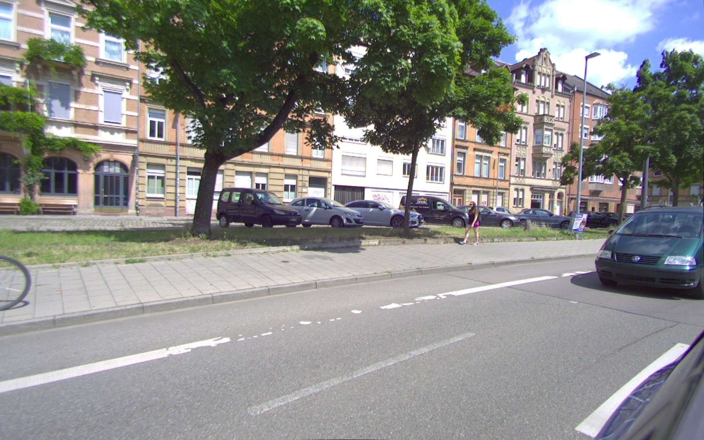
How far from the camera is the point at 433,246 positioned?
12396 mm

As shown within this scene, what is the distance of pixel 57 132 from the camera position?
21098mm

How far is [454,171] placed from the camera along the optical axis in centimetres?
3707

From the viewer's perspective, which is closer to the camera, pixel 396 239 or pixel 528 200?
pixel 396 239

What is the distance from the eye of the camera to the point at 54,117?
69.2ft

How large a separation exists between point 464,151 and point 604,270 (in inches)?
1247

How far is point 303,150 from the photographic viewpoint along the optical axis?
28.8 meters

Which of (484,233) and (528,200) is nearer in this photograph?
(484,233)

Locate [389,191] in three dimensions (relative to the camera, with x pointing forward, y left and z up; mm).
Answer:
(33289, -3828, 2153)

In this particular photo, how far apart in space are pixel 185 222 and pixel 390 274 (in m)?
6.16

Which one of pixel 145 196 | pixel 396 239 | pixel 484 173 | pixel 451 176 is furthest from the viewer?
pixel 484 173

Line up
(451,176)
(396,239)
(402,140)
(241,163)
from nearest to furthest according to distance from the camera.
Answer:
(396,239)
(402,140)
(241,163)
(451,176)

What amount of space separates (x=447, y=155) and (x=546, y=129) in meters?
14.9

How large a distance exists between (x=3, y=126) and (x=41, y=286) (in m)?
19.6

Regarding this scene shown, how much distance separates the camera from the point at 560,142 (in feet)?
148

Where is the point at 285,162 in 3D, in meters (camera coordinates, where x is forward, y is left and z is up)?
(28.04, 4.79, 3.96)

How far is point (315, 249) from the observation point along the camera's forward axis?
406 inches

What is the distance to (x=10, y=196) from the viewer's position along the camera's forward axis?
2027cm

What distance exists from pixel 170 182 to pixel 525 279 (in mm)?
22682

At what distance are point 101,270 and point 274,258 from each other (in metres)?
3.49

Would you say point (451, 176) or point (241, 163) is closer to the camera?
point (241, 163)

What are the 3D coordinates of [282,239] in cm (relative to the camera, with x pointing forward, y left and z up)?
(1088, 194, -68)

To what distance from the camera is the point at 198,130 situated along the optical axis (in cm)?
913
